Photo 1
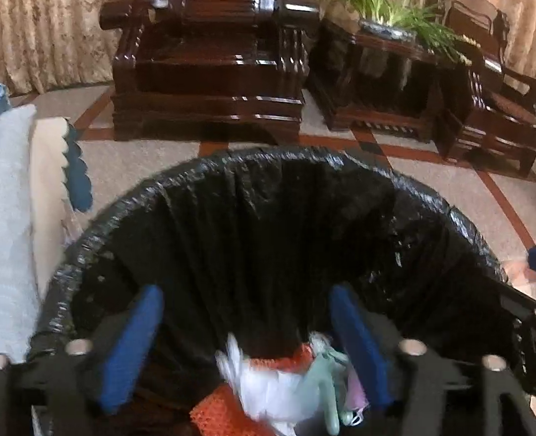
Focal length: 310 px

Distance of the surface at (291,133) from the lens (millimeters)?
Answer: 1222 millimetres
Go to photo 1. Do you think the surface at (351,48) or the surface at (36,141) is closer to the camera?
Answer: the surface at (36,141)
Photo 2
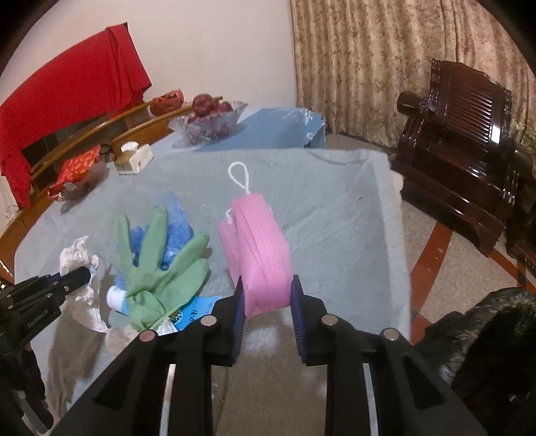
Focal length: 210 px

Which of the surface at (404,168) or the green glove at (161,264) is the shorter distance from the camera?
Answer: the green glove at (161,264)
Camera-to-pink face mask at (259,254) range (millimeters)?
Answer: 113 millimetres
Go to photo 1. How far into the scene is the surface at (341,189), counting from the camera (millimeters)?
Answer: 274 millimetres
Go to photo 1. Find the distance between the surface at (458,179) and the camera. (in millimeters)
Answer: 1295 millimetres
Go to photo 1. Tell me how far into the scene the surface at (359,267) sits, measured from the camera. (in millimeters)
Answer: 297 millimetres
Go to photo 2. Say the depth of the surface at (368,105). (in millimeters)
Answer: 1571 millimetres
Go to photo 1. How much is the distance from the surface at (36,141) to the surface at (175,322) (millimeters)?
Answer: 302 millimetres
